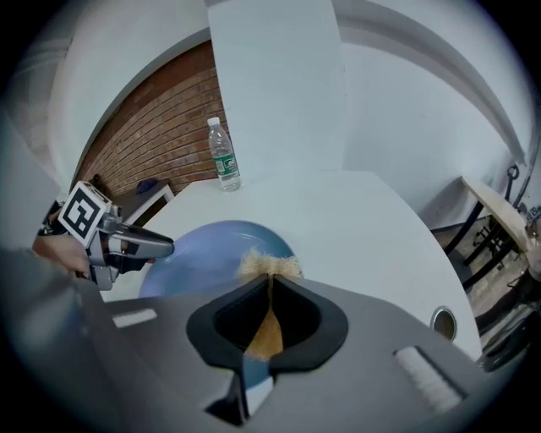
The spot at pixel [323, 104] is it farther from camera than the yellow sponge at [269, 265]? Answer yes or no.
Yes

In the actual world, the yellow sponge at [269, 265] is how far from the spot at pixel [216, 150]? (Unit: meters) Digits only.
0.351

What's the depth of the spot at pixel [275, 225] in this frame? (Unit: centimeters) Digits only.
26.2

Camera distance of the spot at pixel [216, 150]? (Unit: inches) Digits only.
13.1

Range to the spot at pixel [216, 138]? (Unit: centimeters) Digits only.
31.5

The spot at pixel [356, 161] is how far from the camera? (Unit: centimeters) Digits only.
41.1

